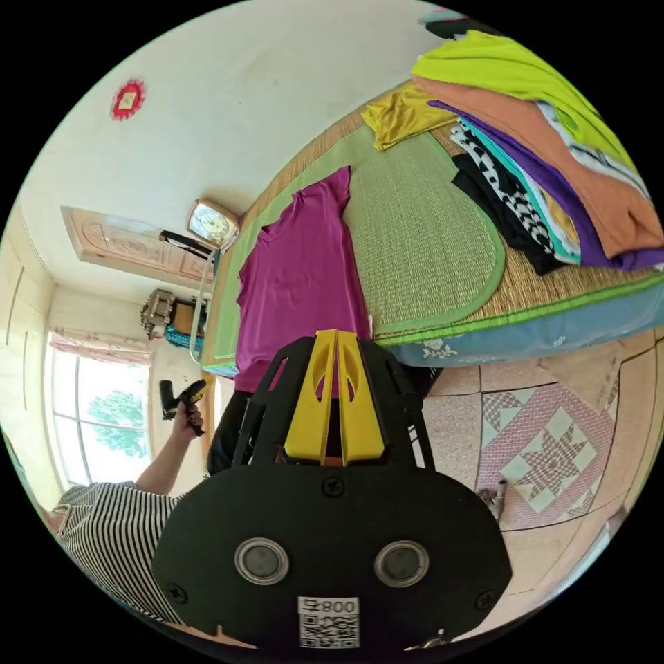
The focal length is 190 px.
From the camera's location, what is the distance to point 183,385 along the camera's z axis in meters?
2.483

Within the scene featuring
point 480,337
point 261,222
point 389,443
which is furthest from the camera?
point 261,222

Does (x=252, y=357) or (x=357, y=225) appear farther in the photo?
(x=252, y=357)

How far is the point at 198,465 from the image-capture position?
2.349 metres

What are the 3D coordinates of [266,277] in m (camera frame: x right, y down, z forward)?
(-0.215, -0.191, 0.578)

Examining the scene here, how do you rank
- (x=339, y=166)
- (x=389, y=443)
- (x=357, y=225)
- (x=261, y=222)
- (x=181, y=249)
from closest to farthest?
(x=389, y=443)
(x=357, y=225)
(x=339, y=166)
(x=261, y=222)
(x=181, y=249)

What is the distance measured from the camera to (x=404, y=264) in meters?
0.265

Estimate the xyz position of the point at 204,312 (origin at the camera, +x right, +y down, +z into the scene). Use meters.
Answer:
(-1.700, -0.325, 2.197)

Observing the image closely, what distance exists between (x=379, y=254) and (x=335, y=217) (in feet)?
0.532

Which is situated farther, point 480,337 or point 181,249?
point 181,249

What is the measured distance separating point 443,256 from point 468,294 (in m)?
0.067

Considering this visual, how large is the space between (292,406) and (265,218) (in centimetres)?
91.0

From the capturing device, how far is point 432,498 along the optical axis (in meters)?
0.039

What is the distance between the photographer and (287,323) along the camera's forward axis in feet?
1.442

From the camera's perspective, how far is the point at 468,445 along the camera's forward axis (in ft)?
1.738

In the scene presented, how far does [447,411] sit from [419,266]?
1.981 ft

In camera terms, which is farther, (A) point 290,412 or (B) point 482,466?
(B) point 482,466

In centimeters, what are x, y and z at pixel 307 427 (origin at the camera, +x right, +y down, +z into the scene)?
(-1.0, 3.3, 6.6)

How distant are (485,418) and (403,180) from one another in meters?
0.732

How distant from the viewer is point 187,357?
8.509 feet

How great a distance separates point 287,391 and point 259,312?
20.71 inches

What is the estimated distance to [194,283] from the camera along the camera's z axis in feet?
6.366

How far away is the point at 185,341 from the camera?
2.239 meters
